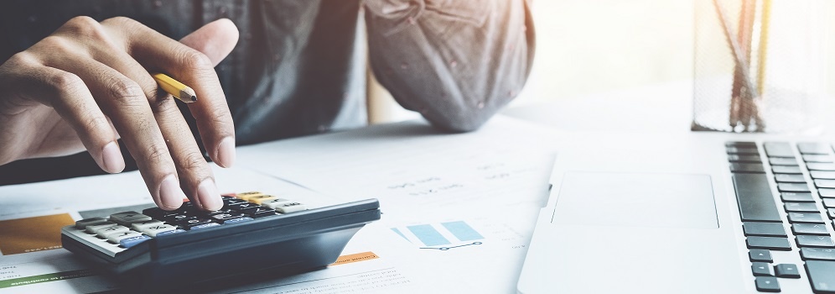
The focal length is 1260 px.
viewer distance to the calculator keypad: 25.1 inches
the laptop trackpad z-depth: 28.1 inches
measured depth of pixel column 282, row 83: 40.8 inches
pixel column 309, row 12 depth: 40.7 inches
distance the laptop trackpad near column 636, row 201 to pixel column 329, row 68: 16.4 inches
